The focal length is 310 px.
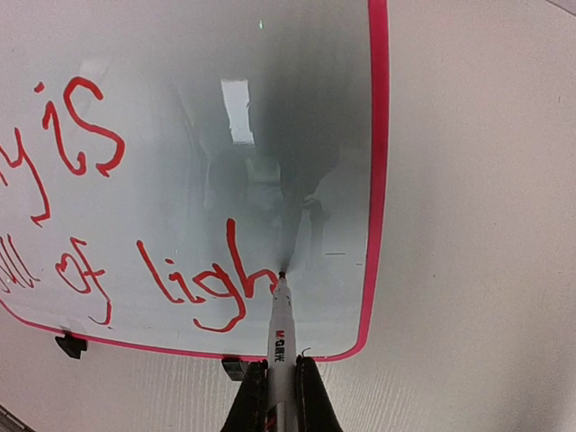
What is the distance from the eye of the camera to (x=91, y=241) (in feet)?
0.509

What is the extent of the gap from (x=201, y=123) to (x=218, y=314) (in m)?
0.119

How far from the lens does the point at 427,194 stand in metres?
0.239

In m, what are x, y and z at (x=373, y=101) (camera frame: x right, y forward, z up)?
(0.034, 0.106, 0.043)

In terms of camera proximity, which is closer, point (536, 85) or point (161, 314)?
point (161, 314)

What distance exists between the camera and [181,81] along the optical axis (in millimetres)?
105

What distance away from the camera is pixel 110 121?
0.114m

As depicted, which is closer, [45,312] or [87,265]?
[87,265]

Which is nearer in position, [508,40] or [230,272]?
[230,272]

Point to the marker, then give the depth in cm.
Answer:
[281, 319], 11.4 cm

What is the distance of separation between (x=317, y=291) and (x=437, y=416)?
18.4 centimetres

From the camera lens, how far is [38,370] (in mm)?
247

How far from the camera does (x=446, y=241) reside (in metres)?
0.231

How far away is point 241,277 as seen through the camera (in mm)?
162

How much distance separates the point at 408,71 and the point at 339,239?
20.9 cm

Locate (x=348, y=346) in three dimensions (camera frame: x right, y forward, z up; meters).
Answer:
(0.045, 0.196, -0.090)

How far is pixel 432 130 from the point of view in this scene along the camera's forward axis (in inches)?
9.70
